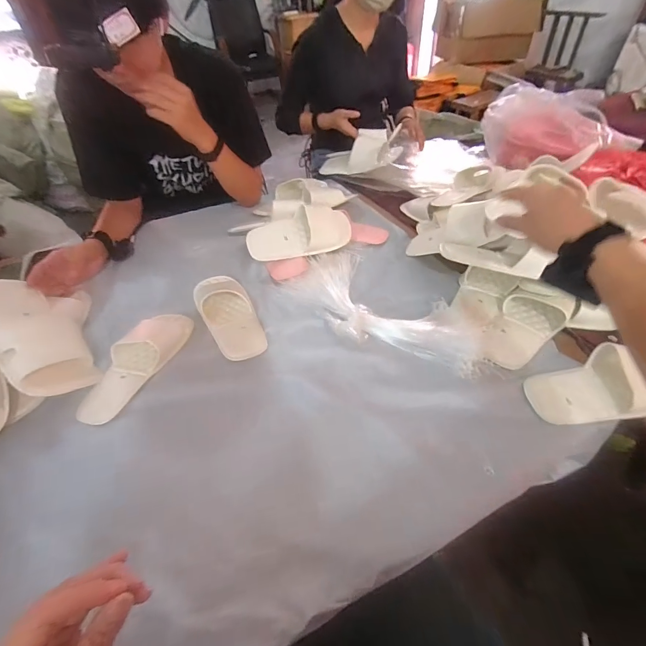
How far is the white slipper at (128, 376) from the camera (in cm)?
57.9
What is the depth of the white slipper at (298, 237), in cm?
76.9
